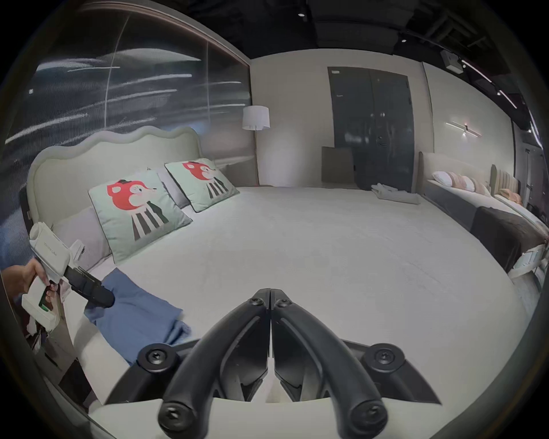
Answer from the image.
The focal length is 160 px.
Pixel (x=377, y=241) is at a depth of 46.7 centimetres.
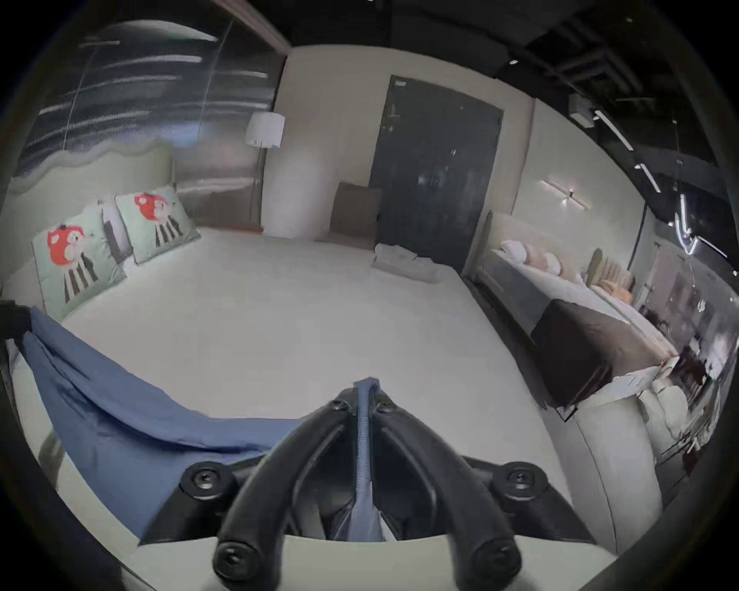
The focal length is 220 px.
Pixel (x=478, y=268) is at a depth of 258.3 centimetres.
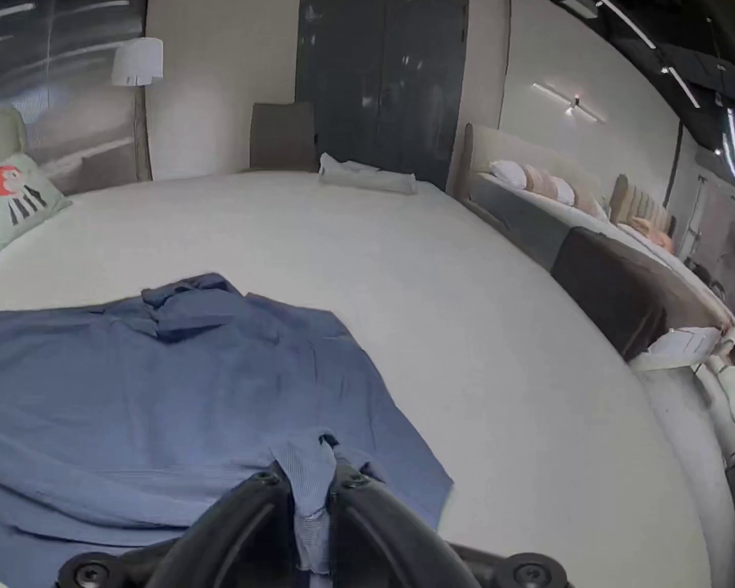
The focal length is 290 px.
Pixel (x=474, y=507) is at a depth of 15.3 centimetres.
